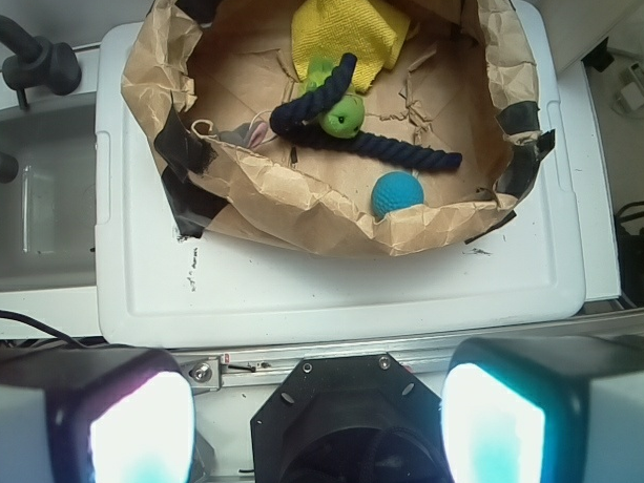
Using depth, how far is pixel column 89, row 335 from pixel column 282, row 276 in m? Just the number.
0.198
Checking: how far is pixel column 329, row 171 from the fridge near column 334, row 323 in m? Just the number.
not found
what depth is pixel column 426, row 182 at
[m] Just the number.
0.303
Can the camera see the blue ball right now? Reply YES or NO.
YES
